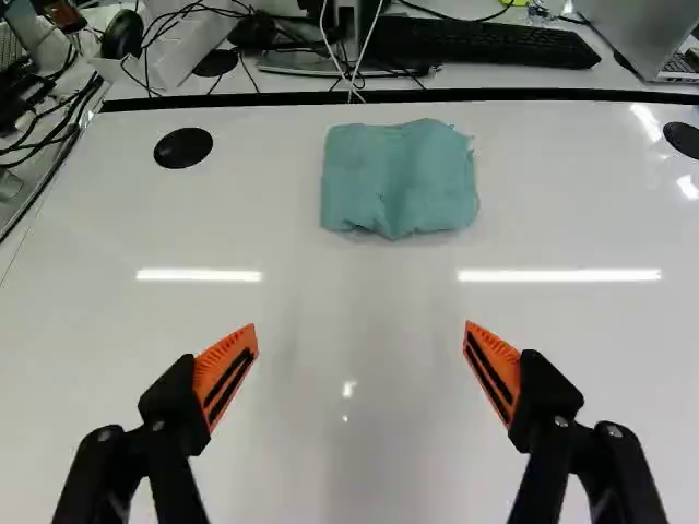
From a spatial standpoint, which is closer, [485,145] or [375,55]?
[485,145]

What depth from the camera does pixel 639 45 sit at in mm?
452

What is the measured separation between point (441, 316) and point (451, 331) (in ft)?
0.06

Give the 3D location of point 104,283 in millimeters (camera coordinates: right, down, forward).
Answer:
(-299, 13, 300)

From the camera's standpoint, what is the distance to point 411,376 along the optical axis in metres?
0.27

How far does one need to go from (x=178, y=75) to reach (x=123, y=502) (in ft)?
2.01

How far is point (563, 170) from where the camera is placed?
0.38m

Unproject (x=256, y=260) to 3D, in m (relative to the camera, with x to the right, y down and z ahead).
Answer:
(-0.127, -0.014, 0.320)

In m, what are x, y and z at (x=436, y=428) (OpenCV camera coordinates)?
(0.073, 0.148, 0.245)

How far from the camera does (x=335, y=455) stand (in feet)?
0.77

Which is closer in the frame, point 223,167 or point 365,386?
point 365,386

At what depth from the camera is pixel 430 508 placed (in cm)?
21.9

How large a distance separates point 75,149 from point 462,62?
687 mm

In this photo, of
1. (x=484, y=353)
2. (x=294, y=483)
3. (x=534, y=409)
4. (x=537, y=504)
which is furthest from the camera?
(x=294, y=483)

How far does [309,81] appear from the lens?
1.529 feet

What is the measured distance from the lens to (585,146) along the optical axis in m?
0.40

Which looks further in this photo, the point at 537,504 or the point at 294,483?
the point at 294,483

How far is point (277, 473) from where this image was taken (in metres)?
0.23

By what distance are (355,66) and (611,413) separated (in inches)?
23.62

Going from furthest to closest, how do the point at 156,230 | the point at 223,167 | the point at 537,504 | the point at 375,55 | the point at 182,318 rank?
the point at 375,55, the point at 223,167, the point at 156,230, the point at 182,318, the point at 537,504

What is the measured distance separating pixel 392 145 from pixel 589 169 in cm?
29.8

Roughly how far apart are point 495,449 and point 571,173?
391 millimetres

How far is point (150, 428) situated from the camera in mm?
101
